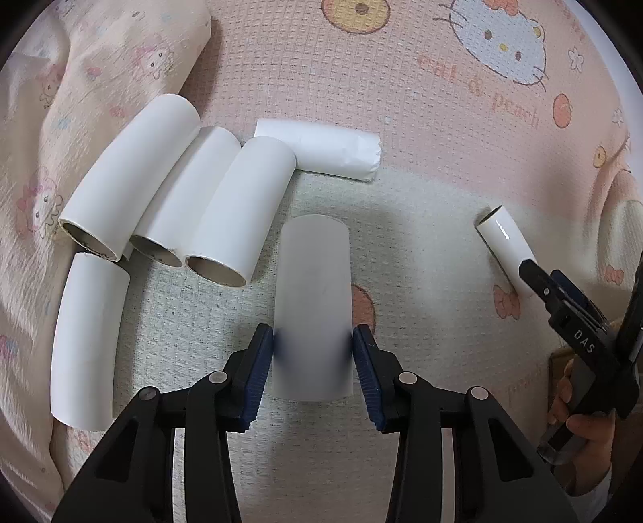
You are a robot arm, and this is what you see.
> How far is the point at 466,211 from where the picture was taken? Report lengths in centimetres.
23.9
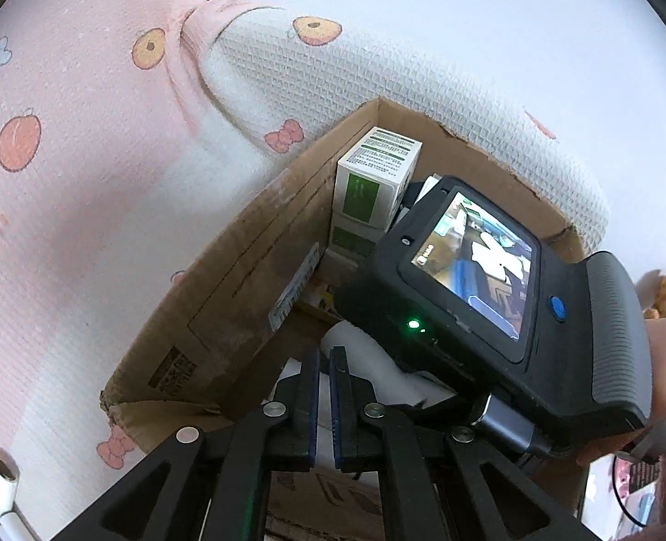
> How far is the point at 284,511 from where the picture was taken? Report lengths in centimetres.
7.1
